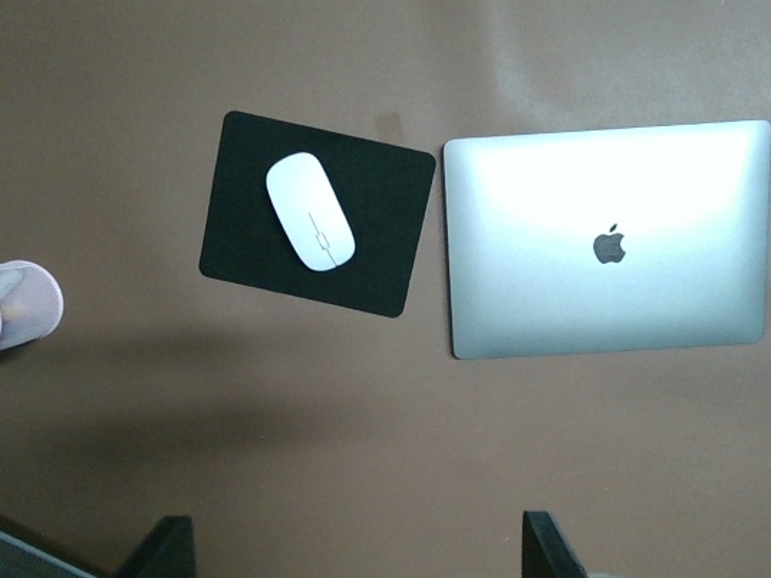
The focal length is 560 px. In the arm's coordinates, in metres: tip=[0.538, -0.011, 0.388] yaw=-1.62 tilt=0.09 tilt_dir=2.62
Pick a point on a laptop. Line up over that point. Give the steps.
Laptop: at (597, 241)
Going straight down, the gripper lands at: (403, 311)
Offset right in the image ≈ 0.186 m
Offset up in the image ≈ 0.065 m
Image right, in the arm's axes = (cos(yaw), sin(yaw)) = (cos(-1.62), sin(-1.62)) = (-0.049, -0.999)
Image up, in the arm's axes = (-sin(yaw), cos(yaw)) = (0.999, -0.049)
Move = offset right × image right + offset up × image up = 0.186 × (-0.049, -0.999) + 0.065 × (0.999, -0.049) = (0.056, -0.189) m
New position = tip + move = (0.538, -0.011) + (0.056, -0.189) = (0.594, -0.200) m
Length of the move = √(0.056² + (-0.189)²) = 0.197 m
Lined up to begin with (within 0.02 m)? 0.197 ≥ 0.02, so no
